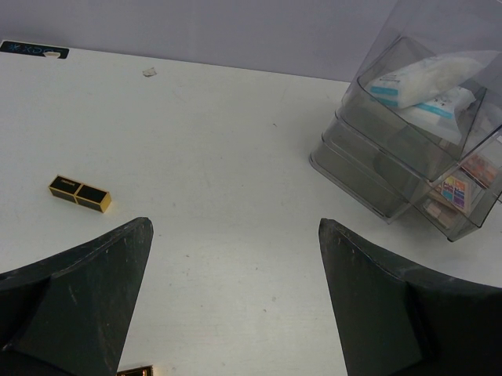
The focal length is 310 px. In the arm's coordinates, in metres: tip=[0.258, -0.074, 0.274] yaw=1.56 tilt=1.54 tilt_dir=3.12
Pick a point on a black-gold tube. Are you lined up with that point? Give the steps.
Black-gold tube: pixel (79, 193)
Spot straight below the gripper: (188, 340)
Error right in the picture ≈ -0.164 m
Error up in the picture ≈ 0.163 m
Picture right, in the arm's axes = (cos(yaw), sin(yaw)) = (cos(1.56), sin(1.56)) = (0.011, 1.000)
Picture up, in the arm's axes = (-sin(yaw), cos(yaw)) = (-1.000, 0.011)
Move = error right × picture right + error up × picture up = -0.164 × (0.011, 1.000) + 0.163 × (-1.000, 0.011) = (-0.165, -0.162) m
Goal = tip + move = (0.258, -0.074) + (-0.165, -0.162) = (0.093, -0.236) m
Length of the move = √((-0.165)² + (-0.162)²) = 0.231 m
Lined up (within 0.02 m)? 0.231 ≥ 0.02, so no
